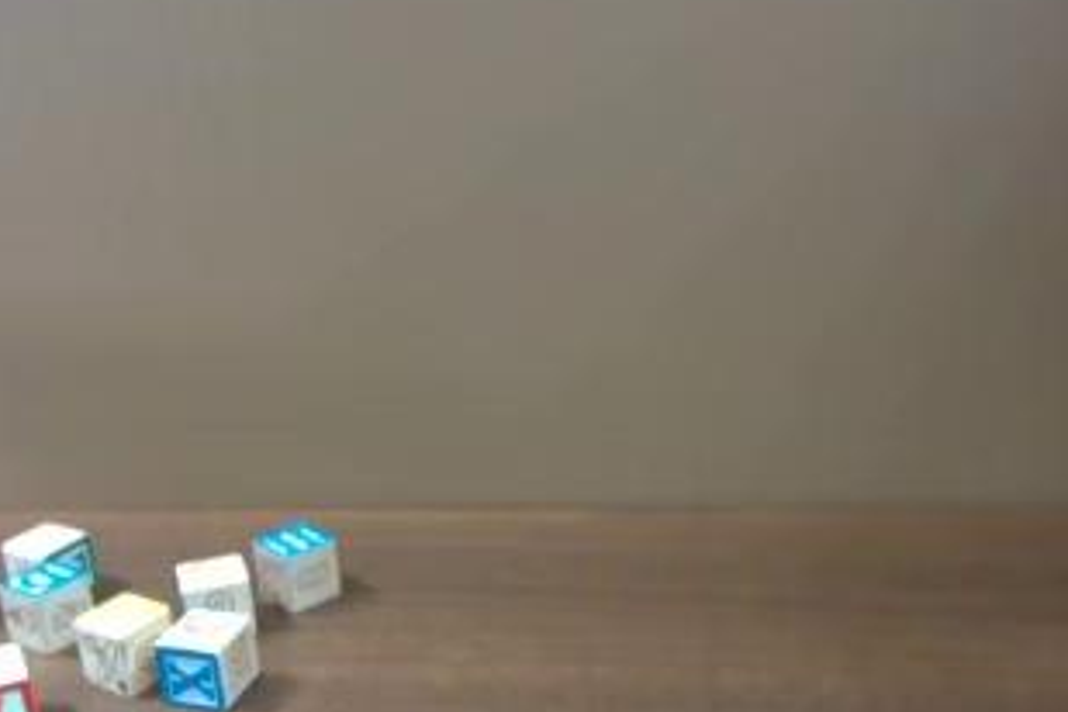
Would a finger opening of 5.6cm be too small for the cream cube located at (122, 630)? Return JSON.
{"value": false}

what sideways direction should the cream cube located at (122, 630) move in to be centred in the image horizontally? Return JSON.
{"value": "right"}

